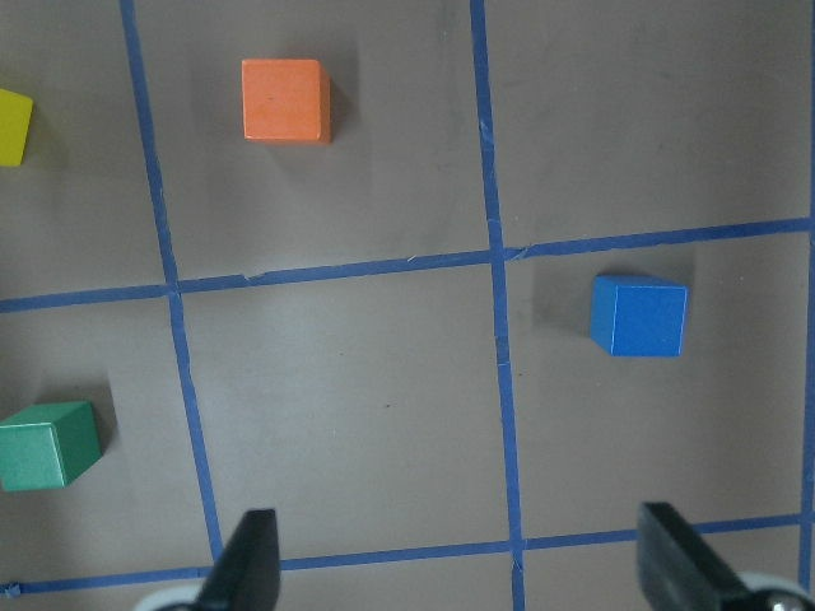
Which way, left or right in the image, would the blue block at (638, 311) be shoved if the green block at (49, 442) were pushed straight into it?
Right

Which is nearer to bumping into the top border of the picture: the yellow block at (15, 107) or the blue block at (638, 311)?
The yellow block

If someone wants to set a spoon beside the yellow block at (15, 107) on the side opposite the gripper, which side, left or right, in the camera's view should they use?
Left

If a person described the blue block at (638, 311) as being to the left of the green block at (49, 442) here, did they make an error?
Yes

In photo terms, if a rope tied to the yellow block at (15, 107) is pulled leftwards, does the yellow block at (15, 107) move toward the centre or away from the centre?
Away from the centre

